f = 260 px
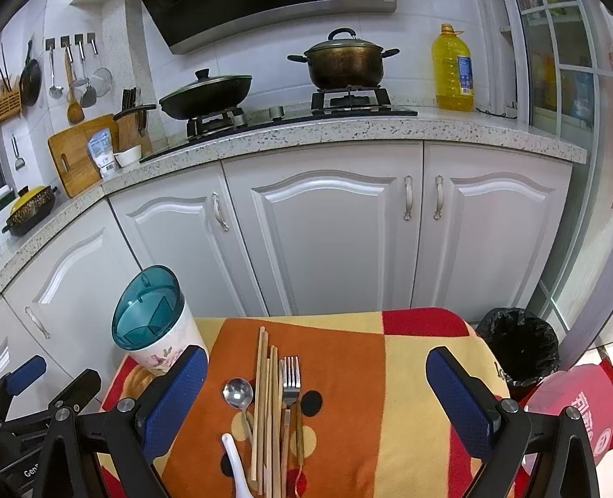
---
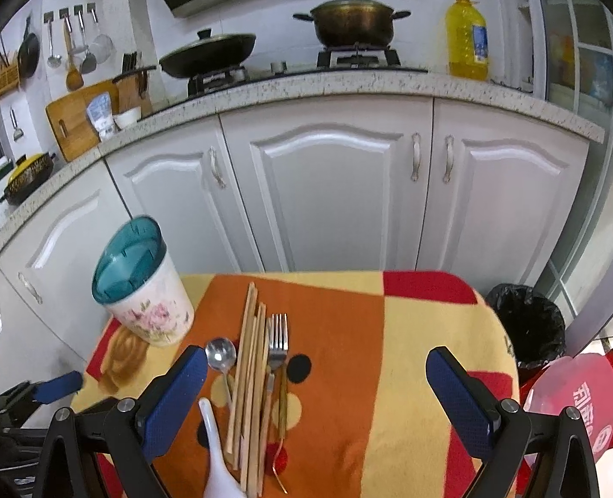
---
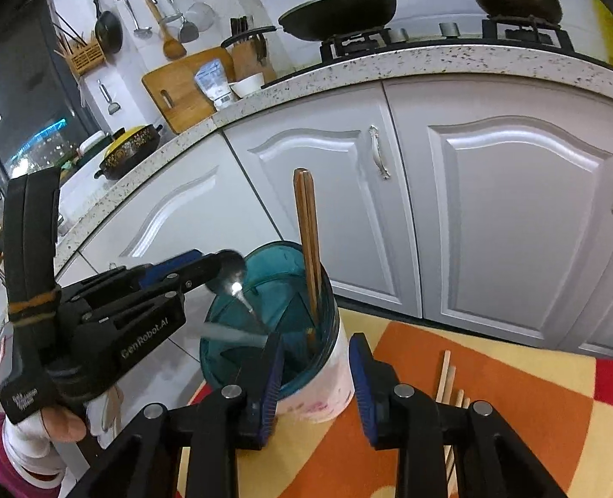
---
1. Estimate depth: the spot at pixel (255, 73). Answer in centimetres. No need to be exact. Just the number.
79
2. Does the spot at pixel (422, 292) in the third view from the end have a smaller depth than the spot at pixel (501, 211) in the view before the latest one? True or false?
False
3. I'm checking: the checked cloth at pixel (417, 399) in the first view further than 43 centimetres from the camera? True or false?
False
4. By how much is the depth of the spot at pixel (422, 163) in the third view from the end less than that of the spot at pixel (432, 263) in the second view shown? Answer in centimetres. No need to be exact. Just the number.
17
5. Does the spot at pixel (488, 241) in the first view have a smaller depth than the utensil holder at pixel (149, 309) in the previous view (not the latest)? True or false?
False
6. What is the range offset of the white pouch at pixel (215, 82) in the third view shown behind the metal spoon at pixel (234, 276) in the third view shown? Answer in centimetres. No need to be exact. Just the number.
54
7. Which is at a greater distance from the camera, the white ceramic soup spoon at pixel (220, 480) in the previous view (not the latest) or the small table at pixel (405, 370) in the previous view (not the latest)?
small table
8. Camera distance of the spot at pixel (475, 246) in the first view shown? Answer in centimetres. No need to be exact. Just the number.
58
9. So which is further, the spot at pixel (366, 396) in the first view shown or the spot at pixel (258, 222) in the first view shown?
spot at pixel (258, 222) in the first view shown
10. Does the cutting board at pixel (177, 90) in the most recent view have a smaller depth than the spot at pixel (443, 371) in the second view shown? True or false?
False
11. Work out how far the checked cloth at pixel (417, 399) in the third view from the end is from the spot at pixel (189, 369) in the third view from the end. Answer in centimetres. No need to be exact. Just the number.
28
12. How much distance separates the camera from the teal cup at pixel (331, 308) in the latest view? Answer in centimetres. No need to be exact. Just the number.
16
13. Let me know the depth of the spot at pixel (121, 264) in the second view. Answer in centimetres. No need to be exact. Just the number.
31
